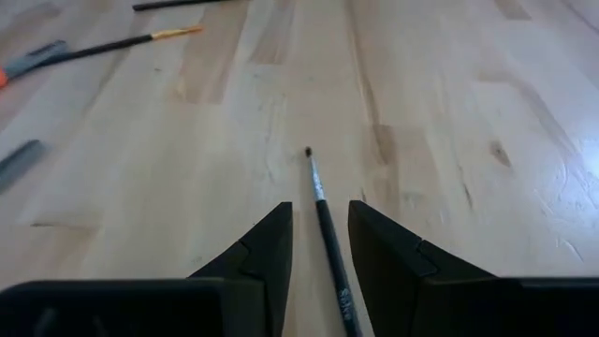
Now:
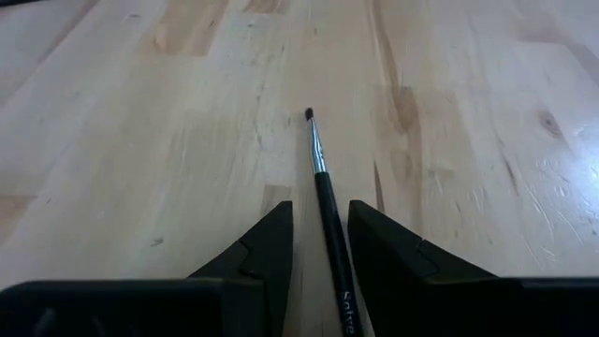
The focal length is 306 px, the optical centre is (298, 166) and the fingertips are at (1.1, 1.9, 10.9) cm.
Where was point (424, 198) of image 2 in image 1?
[401, 218]
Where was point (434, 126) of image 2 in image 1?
[409, 158]
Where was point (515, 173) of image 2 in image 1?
[471, 194]
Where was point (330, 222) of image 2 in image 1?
[330, 239]
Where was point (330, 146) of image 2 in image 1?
[327, 180]
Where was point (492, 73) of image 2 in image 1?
[455, 111]
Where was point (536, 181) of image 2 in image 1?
[488, 199]
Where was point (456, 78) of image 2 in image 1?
[426, 116]
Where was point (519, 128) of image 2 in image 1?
[475, 157]
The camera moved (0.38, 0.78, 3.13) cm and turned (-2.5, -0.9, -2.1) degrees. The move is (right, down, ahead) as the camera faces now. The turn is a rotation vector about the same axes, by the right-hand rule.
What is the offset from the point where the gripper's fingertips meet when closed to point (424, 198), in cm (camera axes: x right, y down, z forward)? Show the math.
Same point in image 1: (401, 218)
Lens distortion: small
Without the rotation = (401, 218) rotated by (2.5, 0.9, 2.1) degrees = (404, 208)
Shift in x = 404 − 424 = -20 px
Pixels from centre = 404 − 298 = 106 px
Depth = (focal length × move right − pixels from centre × move ahead) / shift = (306 × 0.38 − 106 × 3.13) / (-20) = (116.28 − 331.78) / (-20) = -215.5 / (-20) = 10.8 cm
Right of the camera = (x − centre x) × depth / focal length = (424 − 298) × 10.8 / 306 = 4.4 cm
Down from the camera = (y − centre y) × depth / focal length = (198 − 166) × 10.8 / 306 = 1.1 cm
Offset = (right, down, depth) − fingertips = (4.4, 1.1, 10.8) − (1.1, 1.9, 10.9) = (3.3, -0.8, -0.1) cm
Between the fingers? maybe
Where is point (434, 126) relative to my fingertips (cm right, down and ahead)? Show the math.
Same point in image 1: (409, 158)
Lens distortion: small
Without the rotation = (409, 158) rotated by (2.5, 0.9, 2.1) degrees = (415, 149)
Shift in y = 149 − 126 = 23 px
Pixels from centre = 149 − 166 = -17 px
Depth = (focal length × move down − pixels from centre × move ahead) / shift = (306 × 0.78 − (-17) × 3.13) / 23 = (238.68 − (-53.21)) / 23 = 291.89 / 23 = 12.7 cm
Right of the camera = (x − centre x) × depth / focal length = (434 − 298) × 12.7 / 306 = 5.6 cm
Down from the camera = (y − centre y) × depth / focal length = (126 − 166) × 12.7 / 306 = -1.7 cm
Offset = (right, down, depth) − fingertips = (5.6, -1.7, 12.7) − (1.1, 1.9, 10.9) = (4.5, -3.6, 1.8) cm
Between the fingers? no
